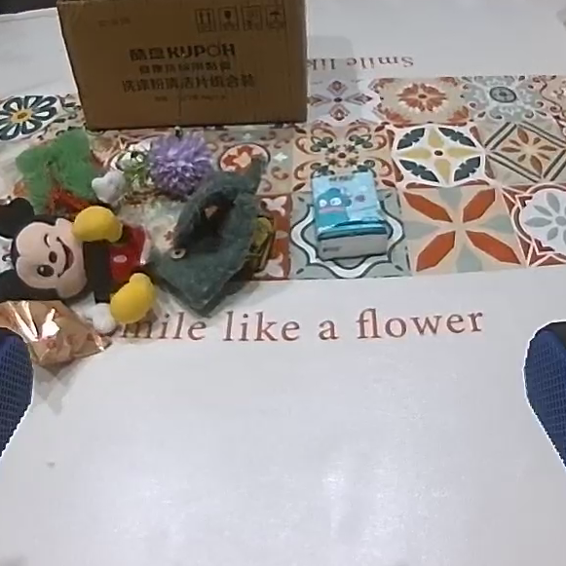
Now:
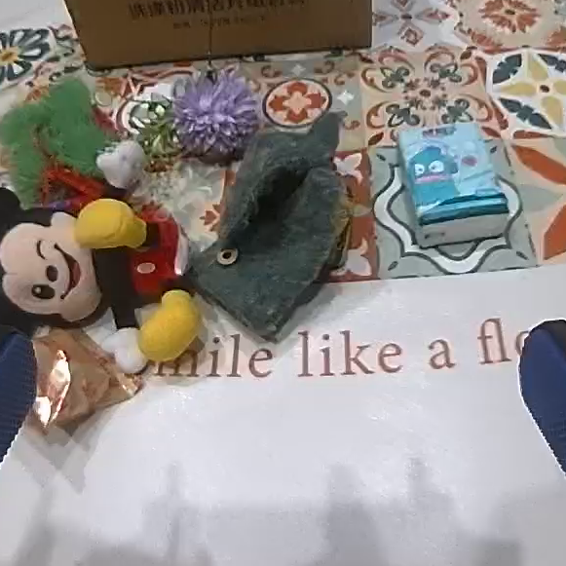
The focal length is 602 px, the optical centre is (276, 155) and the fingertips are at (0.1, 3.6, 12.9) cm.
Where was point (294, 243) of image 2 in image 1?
[226, 247]
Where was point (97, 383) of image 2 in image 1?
[78, 335]
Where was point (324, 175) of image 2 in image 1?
[247, 197]
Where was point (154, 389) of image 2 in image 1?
[119, 346]
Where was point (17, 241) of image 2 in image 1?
[29, 233]
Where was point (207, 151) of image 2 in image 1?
[172, 189]
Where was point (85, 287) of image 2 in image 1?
[75, 270]
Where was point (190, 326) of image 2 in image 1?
[148, 298]
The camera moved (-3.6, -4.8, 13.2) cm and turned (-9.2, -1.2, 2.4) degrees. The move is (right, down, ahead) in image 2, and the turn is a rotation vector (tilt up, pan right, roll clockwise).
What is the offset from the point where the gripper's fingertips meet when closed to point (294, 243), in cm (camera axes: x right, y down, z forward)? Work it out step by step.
In image 1: (226, 247)
Lens distortion: small
Without the rotation = (226, 247) rotated by (9.2, 1.2, -2.4) degrees = (241, 151)
Disparity in y = 151 - 243 = -92 px
Pixels from centre = 151 - 155 = -4 px
Depth = (focal length × move down - pixels from centre × move ahead) / disparity = (602 × (-4.8) - (-4) × 13.2) / (-92) = (-2889.6 - (-52.8)) / (-92) = -2836.8 / (-92) = 30.8 cm
Right of the camera = (x - centre x) × depth / focal length = (294 - 276) × 30.8 / 602 = 0.9 cm
Down from the camera = (y - centre y) × depth / focal length = (243 - 155) × 30.8 / 602 = 4.5 cm
From the fingertips = (right, down, depth) - fingertips = (0.9, 4.5, 30.8) - (0.1, 3.6, 12.9) = (0.8, 0.9, 17.9) cm
Between the fingers? no
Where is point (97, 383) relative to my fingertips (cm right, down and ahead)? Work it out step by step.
In image 1: (78, 335)
Lens distortion: large, but it has little effect on this depth
Without the rotation = (78, 335) rotated by (9.2, 1.2, -2.4) degrees = (104, 240)
Disparity in y = 240 - 383 = -143 px
Pixels from centre = 240 - 155 = 85 px
Depth = (focal length × move down - pixels from centre × move ahead) / disparity = (602 × (-4.8) - 85 × 13.2) / (-143) = (-2889.6 - 1122) / (-143) = -4011.6 / (-143) = 28.1 cm
Right of the camera ≈ -9.0 cm
Down from the camera ≈ 11.5 cm
From the fingertips = (right, down, depth) - fingertips = (-9.0, 11.5, 28.1) - (0.1, 3.6, 12.9) = (-9.1, 7.9, 15.2) cm
Between the fingers? no
